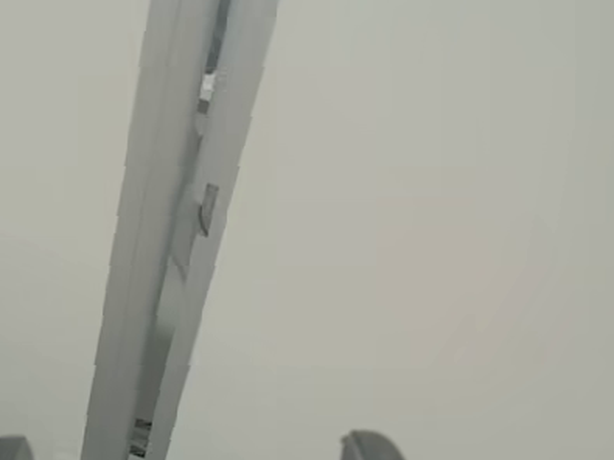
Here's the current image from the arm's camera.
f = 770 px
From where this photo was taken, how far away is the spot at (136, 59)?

approximately 46.9 centimeters

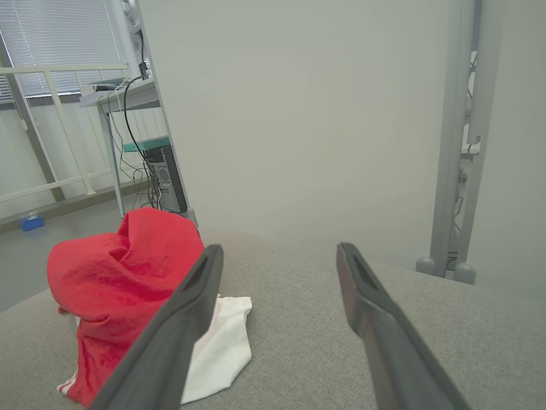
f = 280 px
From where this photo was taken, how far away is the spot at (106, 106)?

approximately 125.4 centimeters

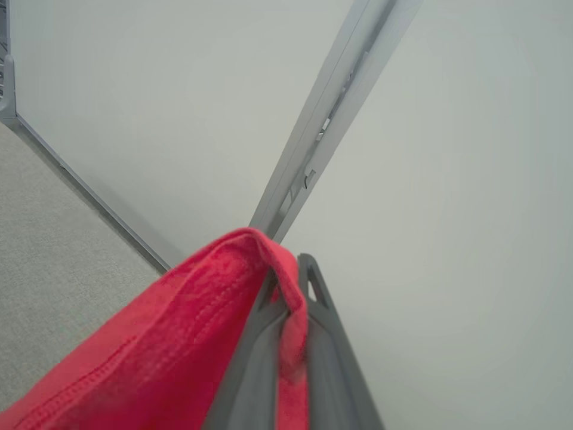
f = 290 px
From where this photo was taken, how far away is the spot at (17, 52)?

approximately 75.5 centimeters

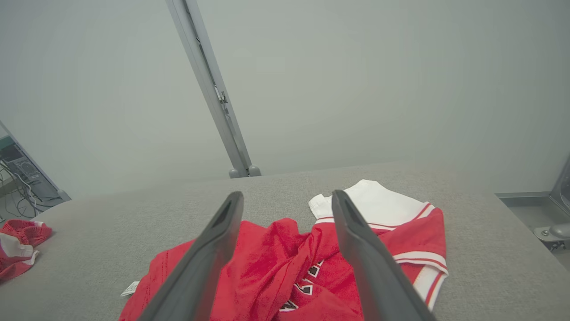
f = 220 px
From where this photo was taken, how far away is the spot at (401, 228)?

approximately 24.3 centimeters

